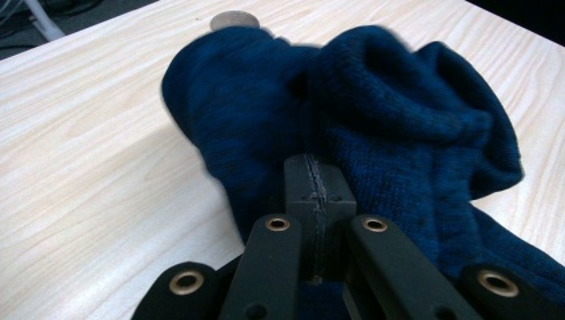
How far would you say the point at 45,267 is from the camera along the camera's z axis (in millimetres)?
162

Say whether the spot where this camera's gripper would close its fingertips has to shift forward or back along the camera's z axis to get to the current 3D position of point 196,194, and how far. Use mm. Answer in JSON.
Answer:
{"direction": "forward", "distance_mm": 78}

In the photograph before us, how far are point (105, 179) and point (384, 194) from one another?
18.2cm

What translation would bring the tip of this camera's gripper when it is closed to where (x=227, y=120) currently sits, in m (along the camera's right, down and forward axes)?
(-0.033, -0.024, 0.008)

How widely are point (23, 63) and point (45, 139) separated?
3.66 inches

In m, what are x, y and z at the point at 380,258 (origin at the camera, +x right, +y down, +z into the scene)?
(0.021, 0.021, 0.061)

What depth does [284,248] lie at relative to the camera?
64 millimetres

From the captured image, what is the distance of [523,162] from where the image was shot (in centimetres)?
22.5

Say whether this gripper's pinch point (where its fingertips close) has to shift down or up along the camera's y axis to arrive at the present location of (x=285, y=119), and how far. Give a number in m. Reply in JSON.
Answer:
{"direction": "up", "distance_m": 0.025}

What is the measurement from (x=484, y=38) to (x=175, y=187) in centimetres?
34.7

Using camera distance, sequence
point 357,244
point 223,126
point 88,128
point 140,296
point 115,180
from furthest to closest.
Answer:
point 88,128 → point 115,180 → point 140,296 → point 223,126 → point 357,244

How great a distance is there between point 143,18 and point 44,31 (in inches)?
52.87

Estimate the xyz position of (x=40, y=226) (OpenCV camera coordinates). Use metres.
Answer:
(-0.147, 0.040, 0.174)

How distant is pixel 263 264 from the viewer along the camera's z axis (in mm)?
59

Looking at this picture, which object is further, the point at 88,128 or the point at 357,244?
the point at 88,128

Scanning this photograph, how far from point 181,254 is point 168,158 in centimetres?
7.0

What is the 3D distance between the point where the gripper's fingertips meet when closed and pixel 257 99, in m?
0.040

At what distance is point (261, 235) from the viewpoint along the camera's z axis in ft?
0.224

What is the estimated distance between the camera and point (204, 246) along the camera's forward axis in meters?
0.174

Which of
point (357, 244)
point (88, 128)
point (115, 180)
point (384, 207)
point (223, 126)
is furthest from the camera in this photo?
point (88, 128)

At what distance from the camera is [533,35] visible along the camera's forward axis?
12.60 inches

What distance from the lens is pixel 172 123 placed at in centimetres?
22.1

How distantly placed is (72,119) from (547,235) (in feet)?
1.139

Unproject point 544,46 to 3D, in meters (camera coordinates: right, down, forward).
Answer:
(0.282, -0.123, 0.310)

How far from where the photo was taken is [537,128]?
24.5 centimetres

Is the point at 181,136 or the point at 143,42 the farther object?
the point at 143,42

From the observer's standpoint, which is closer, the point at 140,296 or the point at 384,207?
the point at 384,207
